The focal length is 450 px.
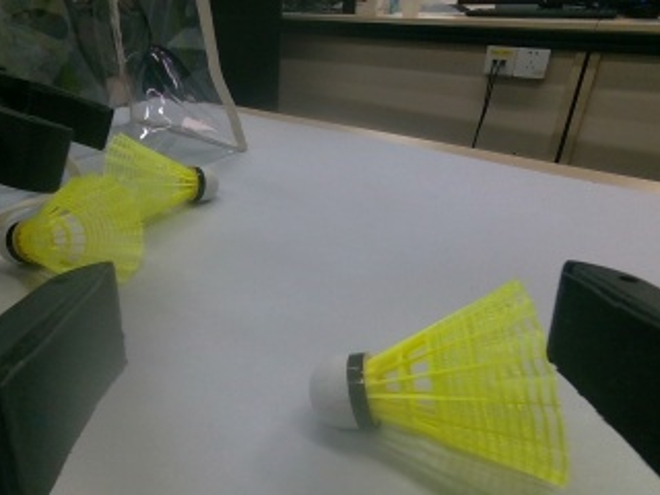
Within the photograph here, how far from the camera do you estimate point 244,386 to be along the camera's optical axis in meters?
0.18

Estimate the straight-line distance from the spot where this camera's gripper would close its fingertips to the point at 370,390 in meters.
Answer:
0.06

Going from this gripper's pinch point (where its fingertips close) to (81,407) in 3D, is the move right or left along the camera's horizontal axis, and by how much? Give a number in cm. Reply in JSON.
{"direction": "left", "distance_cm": 3.9}

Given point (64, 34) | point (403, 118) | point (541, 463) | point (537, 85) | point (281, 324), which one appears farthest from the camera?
point (403, 118)

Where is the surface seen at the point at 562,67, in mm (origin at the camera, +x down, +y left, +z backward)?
(-510, -652, -1315)

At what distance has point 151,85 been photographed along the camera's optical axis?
0.39 meters

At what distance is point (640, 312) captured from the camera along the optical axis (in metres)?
0.07

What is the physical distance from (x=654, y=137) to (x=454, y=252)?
4.217 ft

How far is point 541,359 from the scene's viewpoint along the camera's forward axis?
12.7cm

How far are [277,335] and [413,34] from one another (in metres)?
1.51

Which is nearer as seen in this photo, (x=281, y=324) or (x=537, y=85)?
(x=281, y=324)

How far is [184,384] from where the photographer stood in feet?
0.60

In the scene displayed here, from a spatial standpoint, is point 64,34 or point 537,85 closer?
point 64,34

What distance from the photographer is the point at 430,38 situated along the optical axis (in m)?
1.48

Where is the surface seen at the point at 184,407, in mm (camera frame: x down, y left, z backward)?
(64, 58, -175)

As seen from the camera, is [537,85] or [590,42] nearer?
[590,42]

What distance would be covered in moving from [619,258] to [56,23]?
0.42 m

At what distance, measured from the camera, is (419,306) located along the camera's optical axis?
0.785 feet

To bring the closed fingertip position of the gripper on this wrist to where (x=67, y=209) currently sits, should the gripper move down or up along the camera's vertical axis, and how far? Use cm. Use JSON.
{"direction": "up", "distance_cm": 2.7}

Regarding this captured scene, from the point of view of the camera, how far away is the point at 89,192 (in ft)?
0.78

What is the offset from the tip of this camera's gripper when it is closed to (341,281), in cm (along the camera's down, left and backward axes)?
(1.3, -0.6, -14.3)

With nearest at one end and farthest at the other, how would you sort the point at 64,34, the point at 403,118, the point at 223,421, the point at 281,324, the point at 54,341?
the point at 54,341, the point at 223,421, the point at 281,324, the point at 64,34, the point at 403,118

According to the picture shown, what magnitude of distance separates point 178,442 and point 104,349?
0.10 metres

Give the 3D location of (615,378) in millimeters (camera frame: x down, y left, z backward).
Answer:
(20, -43, -70)

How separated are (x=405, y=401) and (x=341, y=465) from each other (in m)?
0.03

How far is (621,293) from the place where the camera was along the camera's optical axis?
0.232 feet

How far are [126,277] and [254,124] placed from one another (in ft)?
1.12
